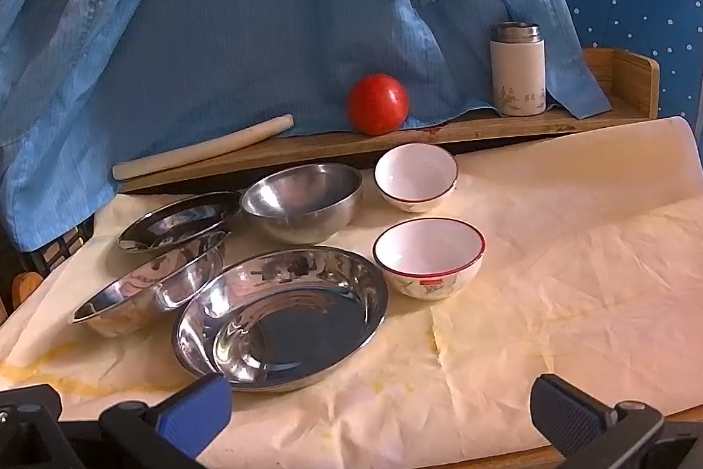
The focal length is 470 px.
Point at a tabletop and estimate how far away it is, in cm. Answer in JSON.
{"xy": [691, 395], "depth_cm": 23.9}
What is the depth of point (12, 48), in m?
0.315
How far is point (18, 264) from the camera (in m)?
0.413
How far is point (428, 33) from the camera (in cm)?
50.7
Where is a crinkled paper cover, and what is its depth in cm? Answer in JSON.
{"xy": [597, 281], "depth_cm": 35.4}
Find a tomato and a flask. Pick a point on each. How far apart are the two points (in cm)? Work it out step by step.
Tomato: pixel (377, 111), depth ≈ 49.2 cm
Flask: pixel (518, 69), depth ≈ 48.9 cm
Gap in the image plane ≈ 17.2 cm
Depth gap = 49.2 − 48.9 = 0.3 cm
Straight-line distance = √(gap in the image plane² + depth gap²) = √(17.2² + 0.3²) = 17.2 cm
